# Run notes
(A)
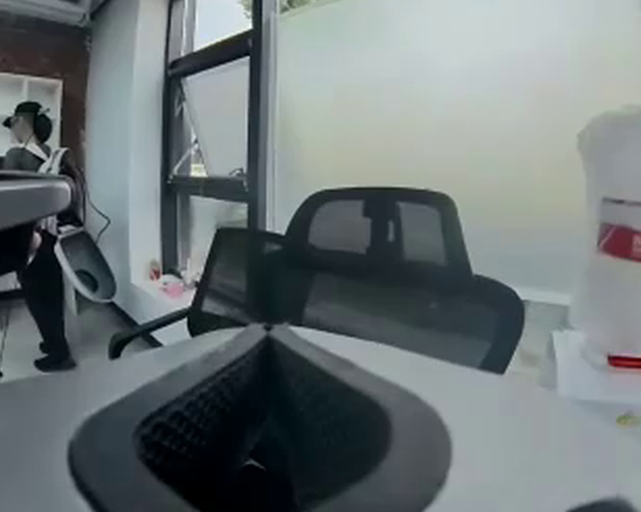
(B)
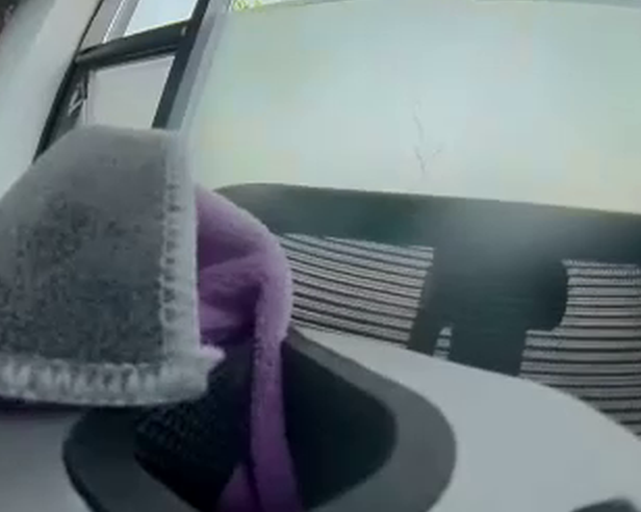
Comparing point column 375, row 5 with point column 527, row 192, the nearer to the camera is point column 527, row 192.
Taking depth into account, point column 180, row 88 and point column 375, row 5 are 2.5 ft apart.
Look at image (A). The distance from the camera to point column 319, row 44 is 4.2 ft.
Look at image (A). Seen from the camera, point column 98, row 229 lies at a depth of 7.5 ft.
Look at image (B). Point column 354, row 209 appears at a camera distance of 0.6 ft.
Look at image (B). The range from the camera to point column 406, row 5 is 2.6 ft.
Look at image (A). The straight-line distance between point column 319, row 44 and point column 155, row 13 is 4.6 ft.
